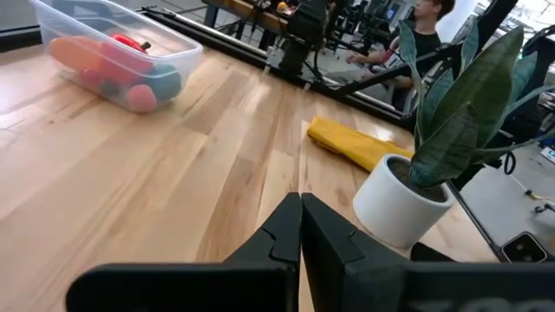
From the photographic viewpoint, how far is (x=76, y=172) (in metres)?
0.24

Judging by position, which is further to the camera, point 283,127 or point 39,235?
point 283,127

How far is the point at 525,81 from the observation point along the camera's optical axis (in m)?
0.29

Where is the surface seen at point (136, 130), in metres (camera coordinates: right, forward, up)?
(-0.163, 0.320, 0.032)

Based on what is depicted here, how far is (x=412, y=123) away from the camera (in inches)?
29.40

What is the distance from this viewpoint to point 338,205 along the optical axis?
1.174 ft

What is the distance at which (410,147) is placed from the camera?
2.125 feet

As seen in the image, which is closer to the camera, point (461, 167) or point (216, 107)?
point (461, 167)

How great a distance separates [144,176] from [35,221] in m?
0.09

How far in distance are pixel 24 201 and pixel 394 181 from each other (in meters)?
0.33

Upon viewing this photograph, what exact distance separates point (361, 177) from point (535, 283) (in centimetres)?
41.9

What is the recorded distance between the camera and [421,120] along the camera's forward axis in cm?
29.6

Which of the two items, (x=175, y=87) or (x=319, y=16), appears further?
(x=319, y=16)

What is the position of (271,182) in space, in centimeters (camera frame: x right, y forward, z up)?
(-0.9, 34.4, -2.9)

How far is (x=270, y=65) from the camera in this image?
0.68 m

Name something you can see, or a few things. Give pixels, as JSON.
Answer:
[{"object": "person", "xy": [427, 20]}, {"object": "tub", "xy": [178, 53]}]

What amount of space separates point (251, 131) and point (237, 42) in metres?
0.41

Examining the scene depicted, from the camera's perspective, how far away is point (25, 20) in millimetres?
395
